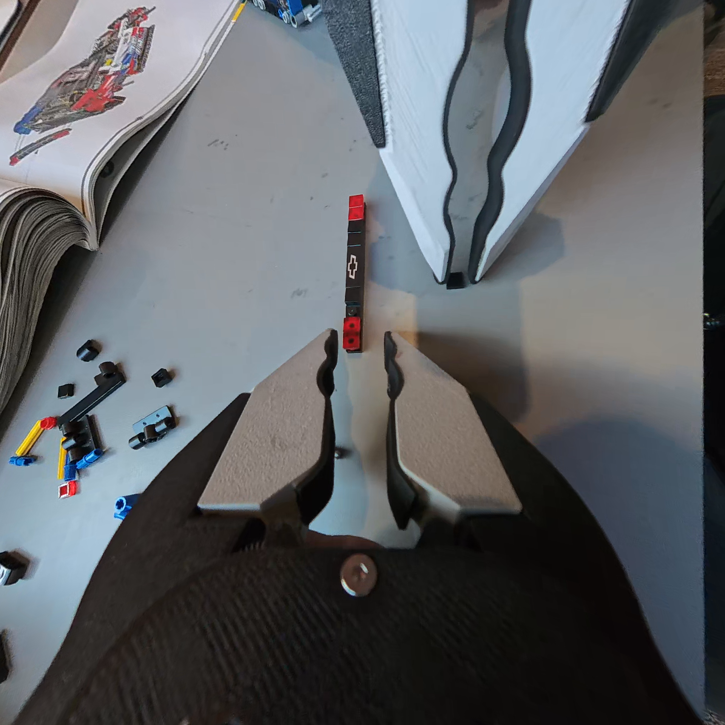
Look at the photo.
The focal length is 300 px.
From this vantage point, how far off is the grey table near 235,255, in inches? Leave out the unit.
7.5
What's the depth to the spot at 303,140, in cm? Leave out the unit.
20.0
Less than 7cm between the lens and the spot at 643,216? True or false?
false
